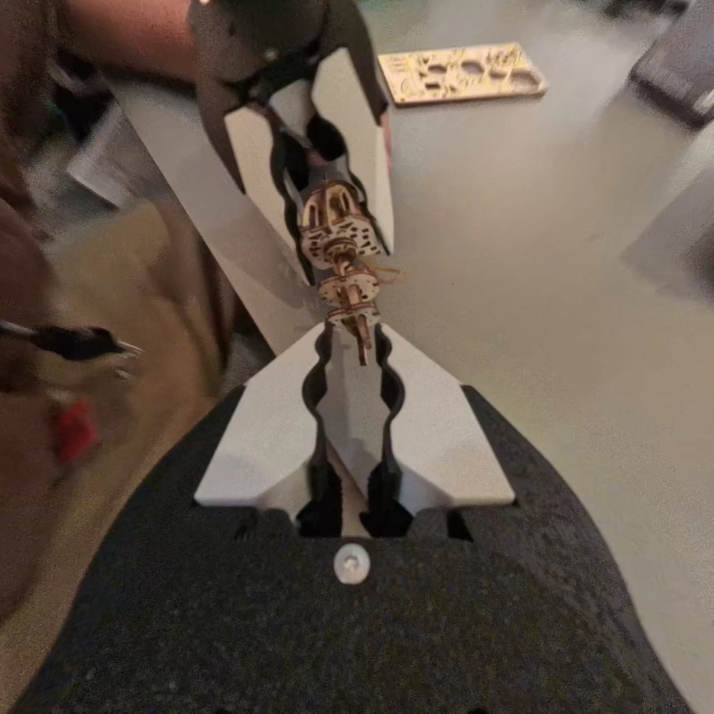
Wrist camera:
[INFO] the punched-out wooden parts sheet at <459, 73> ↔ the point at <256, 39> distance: 273 millimeters
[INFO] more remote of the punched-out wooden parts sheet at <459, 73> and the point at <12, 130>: The punched-out wooden parts sheet at <459, 73>
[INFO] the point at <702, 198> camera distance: 265 millimeters
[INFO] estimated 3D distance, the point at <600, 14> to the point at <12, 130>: 672 millimeters
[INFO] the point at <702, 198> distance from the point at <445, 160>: 228 millimeters
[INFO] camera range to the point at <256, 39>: 154 millimeters
